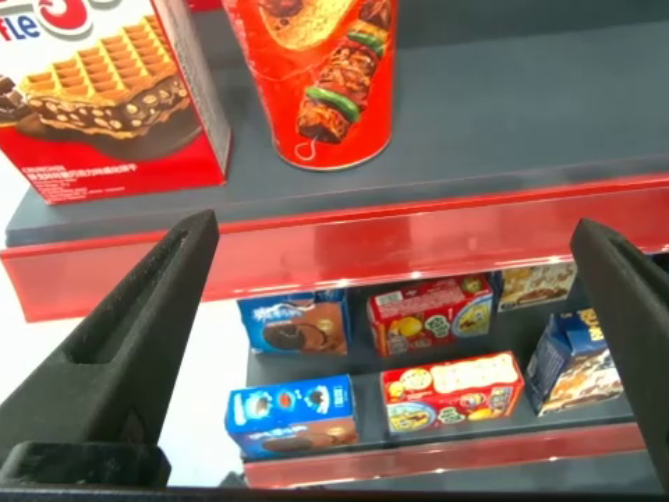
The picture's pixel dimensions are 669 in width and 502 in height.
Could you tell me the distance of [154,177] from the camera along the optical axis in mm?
236

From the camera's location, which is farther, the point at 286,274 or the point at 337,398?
the point at 337,398

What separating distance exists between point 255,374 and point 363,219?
377 millimetres

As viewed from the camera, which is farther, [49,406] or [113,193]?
[113,193]

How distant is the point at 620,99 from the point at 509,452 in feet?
1.31

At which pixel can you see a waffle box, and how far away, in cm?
(95, 96), 20.6 cm

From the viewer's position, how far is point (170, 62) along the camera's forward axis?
7.71 inches

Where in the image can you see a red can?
(324, 84)

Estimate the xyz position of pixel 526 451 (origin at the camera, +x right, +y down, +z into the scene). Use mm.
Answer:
(209, 218, 483)

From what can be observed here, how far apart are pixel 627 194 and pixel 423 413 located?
32.5 cm

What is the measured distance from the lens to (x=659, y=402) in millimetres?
84

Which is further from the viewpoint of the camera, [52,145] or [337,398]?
[337,398]

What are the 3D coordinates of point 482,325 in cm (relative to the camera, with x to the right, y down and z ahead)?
(17.6, 8.8, 53.1)

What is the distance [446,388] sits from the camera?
44.9cm

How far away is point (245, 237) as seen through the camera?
0.729ft

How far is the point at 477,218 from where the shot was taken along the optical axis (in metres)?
0.21

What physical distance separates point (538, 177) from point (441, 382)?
30.1 cm

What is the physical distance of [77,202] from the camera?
0.25 m

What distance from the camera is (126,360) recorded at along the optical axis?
81mm
